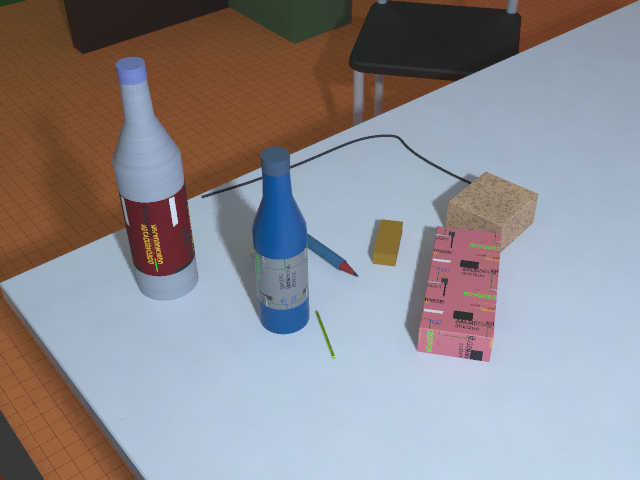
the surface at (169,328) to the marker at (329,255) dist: 22.3 cm.
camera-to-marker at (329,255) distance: 105.5 cm.
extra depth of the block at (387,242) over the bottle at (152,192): 15.3 cm.
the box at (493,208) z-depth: 106.8 cm.
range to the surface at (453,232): 104.8 cm.
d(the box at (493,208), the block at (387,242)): 14.4 cm.
